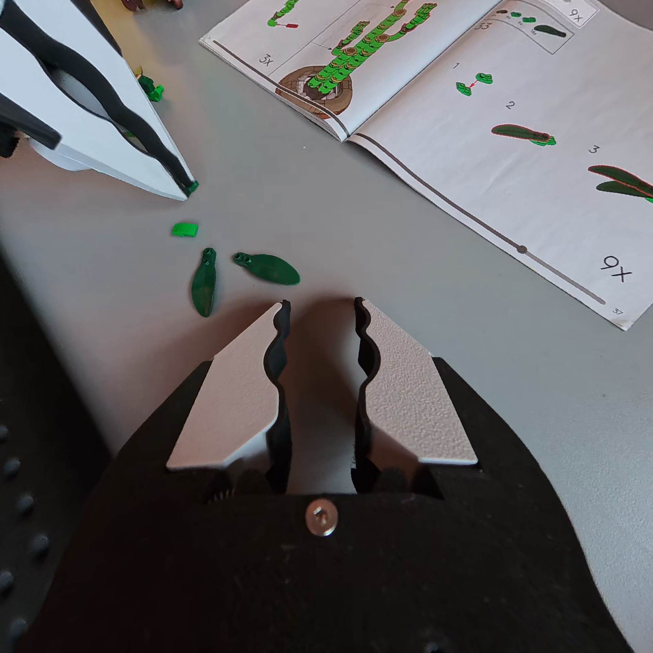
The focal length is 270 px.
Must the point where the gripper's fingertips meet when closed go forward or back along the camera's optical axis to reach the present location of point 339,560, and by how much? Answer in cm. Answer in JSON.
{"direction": "back", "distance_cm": 10.8}

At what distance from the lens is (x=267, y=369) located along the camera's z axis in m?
0.092

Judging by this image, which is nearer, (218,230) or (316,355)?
(316,355)

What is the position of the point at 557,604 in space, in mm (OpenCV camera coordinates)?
(35, 42, 41)

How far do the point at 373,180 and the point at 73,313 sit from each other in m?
0.224

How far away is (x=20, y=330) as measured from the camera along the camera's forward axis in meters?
0.178

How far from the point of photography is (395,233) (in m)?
0.164

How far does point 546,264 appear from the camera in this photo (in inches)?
5.66

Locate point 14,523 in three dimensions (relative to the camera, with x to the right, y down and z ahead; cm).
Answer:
(-15.0, 9.5, 13.2)

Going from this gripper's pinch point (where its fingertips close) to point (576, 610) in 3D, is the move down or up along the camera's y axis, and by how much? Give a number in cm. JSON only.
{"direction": "down", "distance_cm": 5.7}

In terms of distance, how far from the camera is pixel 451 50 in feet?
0.624

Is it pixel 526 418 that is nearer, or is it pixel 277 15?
pixel 526 418

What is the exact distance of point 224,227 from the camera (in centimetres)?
18.9

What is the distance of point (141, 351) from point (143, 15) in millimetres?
363

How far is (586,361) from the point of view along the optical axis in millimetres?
129

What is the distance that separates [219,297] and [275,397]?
0.378 feet

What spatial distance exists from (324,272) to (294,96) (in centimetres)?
14.9

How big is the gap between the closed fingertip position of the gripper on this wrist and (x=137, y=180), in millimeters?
130

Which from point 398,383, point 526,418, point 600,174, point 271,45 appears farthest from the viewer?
point 271,45

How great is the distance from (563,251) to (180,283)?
0.740 ft

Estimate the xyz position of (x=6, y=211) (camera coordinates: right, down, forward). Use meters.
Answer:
(-0.273, -0.098, 0.234)

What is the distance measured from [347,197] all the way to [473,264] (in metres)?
0.088

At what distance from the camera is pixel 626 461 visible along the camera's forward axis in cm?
11.6

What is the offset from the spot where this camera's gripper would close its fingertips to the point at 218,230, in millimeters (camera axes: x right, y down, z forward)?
(-73, -53, 35)

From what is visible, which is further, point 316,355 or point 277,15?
point 277,15

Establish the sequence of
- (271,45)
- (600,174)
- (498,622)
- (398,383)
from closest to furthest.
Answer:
1. (498,622)
2. (398,383)
3. (600,174)
4. (271,45)

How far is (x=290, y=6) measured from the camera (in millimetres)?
243
